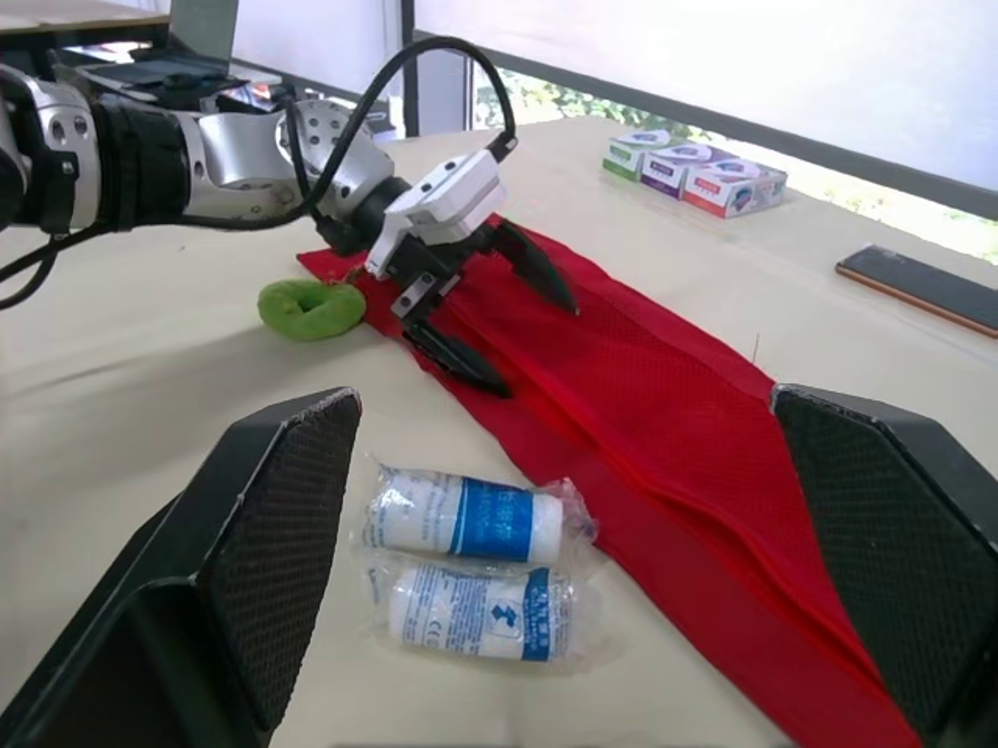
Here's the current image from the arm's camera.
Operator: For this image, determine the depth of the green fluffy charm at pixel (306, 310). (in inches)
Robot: 16.0 inches
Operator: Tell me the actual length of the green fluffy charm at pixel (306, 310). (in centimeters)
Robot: 6.7 centimeters
